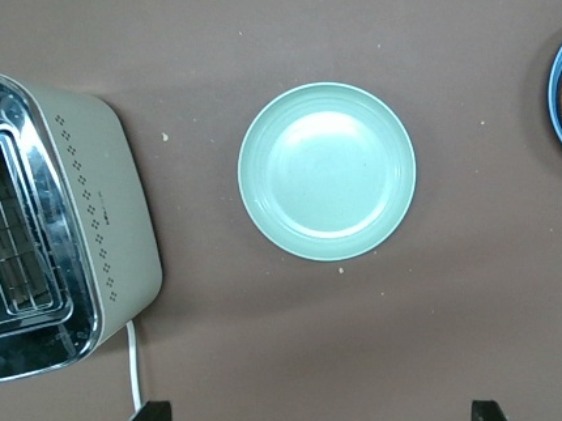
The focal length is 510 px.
- What's the distance from my viewpoint to the toaster at <33, 161>?
[a] 16 in
[b] 29 in
- a
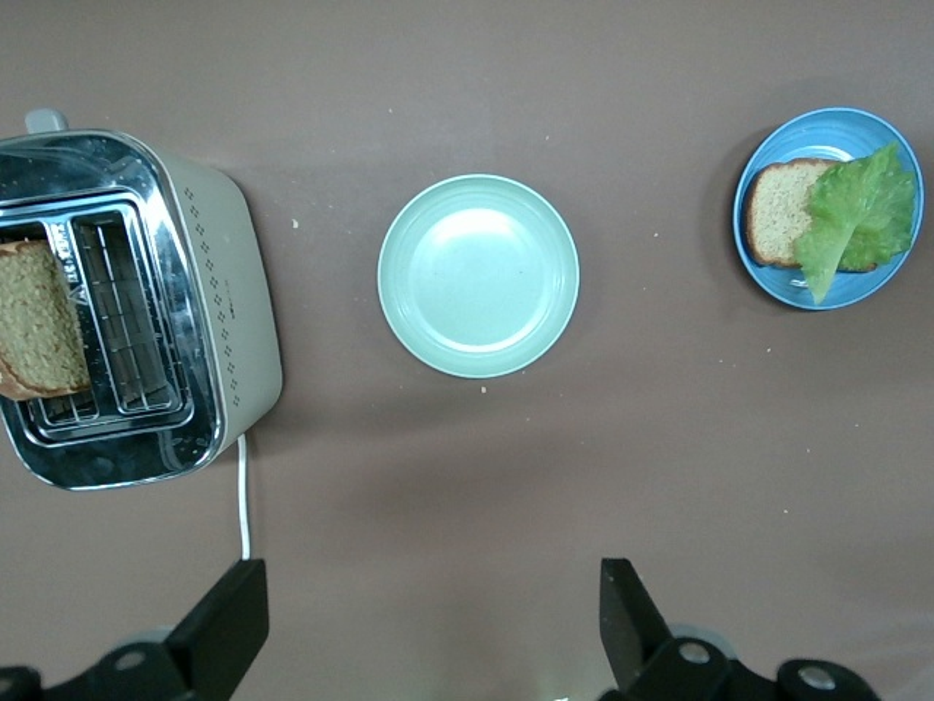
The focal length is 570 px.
- What's the distance from my viewpoint to the slice at <44, 364>?
[a] 7 in
[b] 10 in
[c] 15 in
- c
